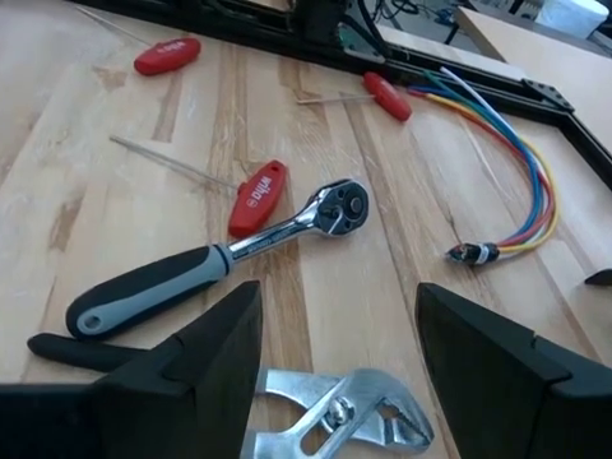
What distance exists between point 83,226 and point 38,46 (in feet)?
0.64

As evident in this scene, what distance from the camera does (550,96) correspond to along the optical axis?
1.876 feet

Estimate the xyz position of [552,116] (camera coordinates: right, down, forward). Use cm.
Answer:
(33.6, -15.4, 55.9)

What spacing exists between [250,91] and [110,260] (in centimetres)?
22.2

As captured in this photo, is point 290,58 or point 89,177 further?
point 290,58

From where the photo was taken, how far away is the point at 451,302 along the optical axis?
8.9cm

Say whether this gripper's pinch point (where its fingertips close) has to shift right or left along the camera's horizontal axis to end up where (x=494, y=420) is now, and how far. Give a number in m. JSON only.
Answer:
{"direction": "right", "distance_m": 0.022}

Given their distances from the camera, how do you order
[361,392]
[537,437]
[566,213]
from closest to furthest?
[537,437] → [361,392] → [566,213]

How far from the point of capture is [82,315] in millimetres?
184

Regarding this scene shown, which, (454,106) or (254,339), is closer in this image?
(254,339)

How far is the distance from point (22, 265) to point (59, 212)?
0.128ft

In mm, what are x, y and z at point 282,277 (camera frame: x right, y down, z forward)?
(-14, 29, 252)

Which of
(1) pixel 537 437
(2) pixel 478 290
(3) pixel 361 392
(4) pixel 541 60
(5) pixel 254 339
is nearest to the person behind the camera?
(1) pixel 537 437

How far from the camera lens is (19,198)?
230 millimetres

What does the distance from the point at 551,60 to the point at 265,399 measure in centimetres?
97.2

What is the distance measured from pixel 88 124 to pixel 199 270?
15.3 cm

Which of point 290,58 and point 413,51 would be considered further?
point 413,51

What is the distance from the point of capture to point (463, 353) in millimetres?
80

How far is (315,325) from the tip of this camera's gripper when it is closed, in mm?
133

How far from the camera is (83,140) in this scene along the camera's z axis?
27.5cm

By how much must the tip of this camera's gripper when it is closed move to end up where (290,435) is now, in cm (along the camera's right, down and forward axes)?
(-1.7, 7.2, 7.1)

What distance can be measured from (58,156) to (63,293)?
104 millimetres

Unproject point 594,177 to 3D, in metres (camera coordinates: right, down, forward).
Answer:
(0.349, -0.062, 0.495)

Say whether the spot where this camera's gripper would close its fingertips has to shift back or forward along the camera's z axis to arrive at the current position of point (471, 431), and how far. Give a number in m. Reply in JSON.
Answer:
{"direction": "back", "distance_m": 0.031}

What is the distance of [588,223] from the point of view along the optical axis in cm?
41.6

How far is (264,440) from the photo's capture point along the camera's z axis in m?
0.18

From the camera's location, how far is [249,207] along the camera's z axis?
0.879 ft
